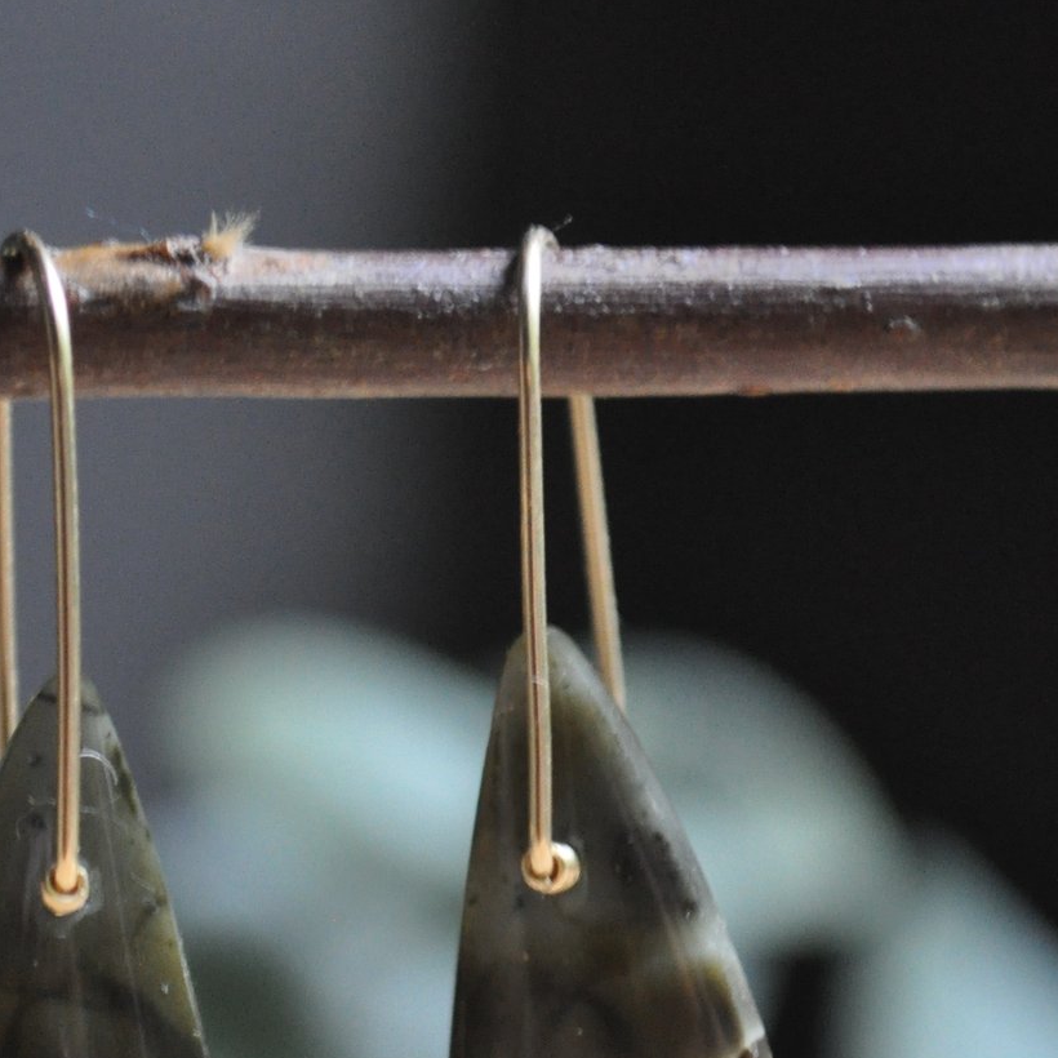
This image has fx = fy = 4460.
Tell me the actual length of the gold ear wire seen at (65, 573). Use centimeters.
Approximately 2.4 centimetres.
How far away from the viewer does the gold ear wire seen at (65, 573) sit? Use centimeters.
Approximately 16.8 centimetres.
